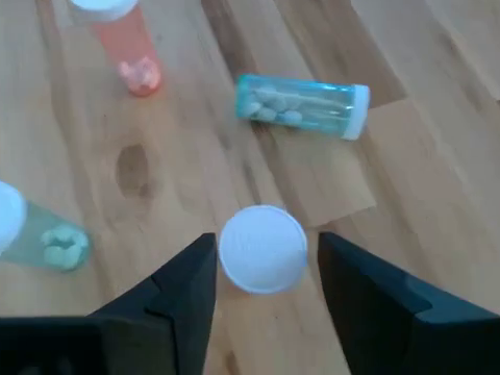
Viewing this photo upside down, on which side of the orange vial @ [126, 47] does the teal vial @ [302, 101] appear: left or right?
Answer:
left
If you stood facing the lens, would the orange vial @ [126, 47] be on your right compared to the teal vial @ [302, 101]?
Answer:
yes
